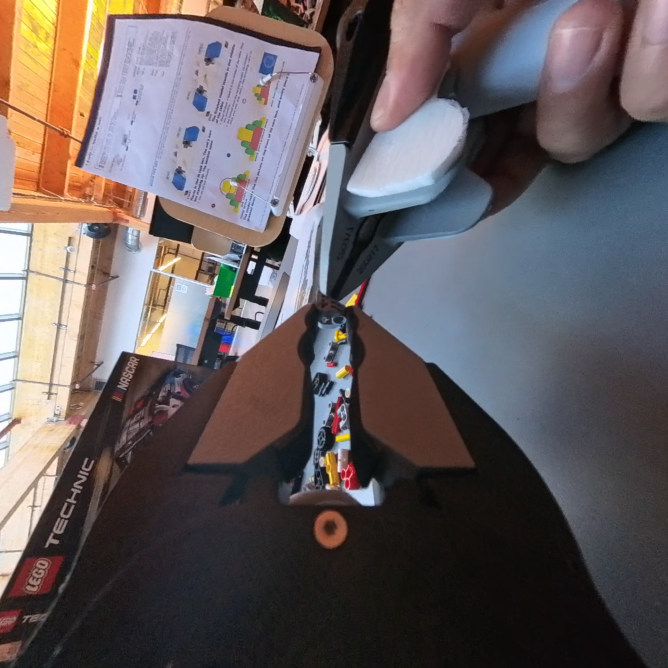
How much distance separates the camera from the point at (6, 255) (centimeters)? 486.8
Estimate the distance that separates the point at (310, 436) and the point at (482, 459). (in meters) 0.043
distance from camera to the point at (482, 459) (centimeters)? 6.5
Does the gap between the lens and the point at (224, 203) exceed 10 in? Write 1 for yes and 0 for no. 1
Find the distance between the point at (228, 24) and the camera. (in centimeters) 44.9
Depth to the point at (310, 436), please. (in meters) 0.077
